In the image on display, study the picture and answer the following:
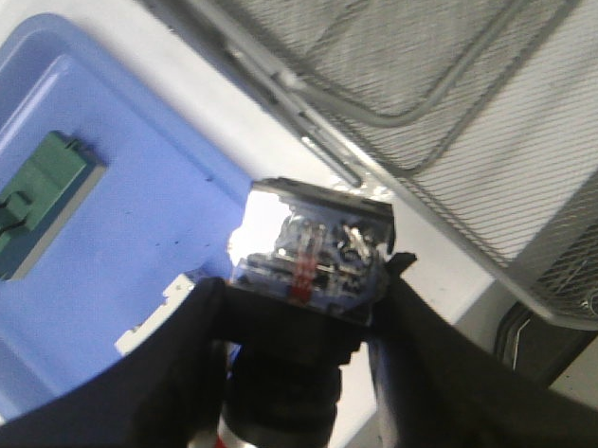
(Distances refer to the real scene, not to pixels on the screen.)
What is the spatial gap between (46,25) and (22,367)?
10.92 inches

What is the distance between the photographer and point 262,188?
0.108 m

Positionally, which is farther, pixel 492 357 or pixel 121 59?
pixel 121 59

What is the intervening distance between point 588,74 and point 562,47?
0.026 meters

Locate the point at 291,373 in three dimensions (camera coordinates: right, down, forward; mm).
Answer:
(-2, 34, 107)

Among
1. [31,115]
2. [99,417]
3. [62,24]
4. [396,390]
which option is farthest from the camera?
[31,115]

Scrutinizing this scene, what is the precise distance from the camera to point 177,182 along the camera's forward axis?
0.374m

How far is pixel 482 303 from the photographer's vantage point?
341 millimetres

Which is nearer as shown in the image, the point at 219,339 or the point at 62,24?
the point at 219,339

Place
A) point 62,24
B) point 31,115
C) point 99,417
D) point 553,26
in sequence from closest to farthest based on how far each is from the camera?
point 99,417 < point 553,26 < point 62,24 < point 31,115

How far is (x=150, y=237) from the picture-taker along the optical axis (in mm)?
378

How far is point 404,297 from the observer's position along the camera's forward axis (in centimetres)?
10.2

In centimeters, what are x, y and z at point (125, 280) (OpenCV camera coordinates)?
(-14.1, 4.6, 38.3)

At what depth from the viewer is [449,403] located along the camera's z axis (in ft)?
0.220

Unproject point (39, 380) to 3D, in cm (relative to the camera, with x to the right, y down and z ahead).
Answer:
(-21.1, 12.7, 38.8)

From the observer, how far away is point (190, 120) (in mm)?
376

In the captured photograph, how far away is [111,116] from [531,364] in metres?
0.947

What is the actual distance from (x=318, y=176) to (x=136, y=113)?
0.523 feet

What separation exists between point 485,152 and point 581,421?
30.9 centimetres

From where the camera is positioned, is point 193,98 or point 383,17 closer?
point 383,17

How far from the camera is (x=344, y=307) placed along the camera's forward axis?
10.4 cm

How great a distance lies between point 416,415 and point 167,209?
0.324 metres

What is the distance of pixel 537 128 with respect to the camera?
1.097ft
